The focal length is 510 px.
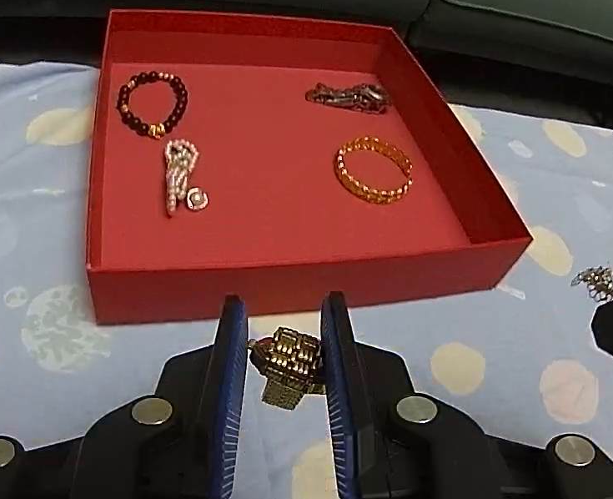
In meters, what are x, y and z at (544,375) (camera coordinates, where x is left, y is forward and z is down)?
(-0.143, 0.284, 0.079)

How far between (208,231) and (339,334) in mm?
204

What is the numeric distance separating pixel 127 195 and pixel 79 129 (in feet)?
0.236

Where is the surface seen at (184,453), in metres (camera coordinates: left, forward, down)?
(0.019, 0.079, 0.034)

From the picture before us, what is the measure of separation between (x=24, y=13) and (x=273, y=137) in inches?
29.49

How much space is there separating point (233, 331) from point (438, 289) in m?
0.210

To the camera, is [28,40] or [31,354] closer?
[31,354]

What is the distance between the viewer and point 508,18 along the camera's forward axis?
0.903 m

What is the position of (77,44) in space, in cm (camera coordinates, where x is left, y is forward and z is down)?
(52.1, 102.0, -45.2)

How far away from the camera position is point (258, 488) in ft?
0.707

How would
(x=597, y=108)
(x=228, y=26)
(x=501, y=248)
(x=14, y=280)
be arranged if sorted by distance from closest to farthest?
(x=14, y=280), (x=501, y=248), (x=228, y=26), (x=597, y=108)

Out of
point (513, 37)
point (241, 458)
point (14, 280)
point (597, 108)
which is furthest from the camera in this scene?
point (597, 108)

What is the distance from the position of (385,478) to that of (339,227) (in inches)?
9.99

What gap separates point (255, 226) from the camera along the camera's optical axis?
308 mm

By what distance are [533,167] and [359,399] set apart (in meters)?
0.388

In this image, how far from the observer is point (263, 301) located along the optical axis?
0.847ft

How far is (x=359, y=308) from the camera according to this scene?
0.946 ft

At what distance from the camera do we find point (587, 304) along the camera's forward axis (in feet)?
1.073

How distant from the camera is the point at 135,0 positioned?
0.792 metres

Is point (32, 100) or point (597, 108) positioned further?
point (597, 108)

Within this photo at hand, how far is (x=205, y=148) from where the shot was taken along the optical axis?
34.1 centimetres

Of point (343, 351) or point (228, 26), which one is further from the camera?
point (228, 26)

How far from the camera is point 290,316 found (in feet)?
0.901
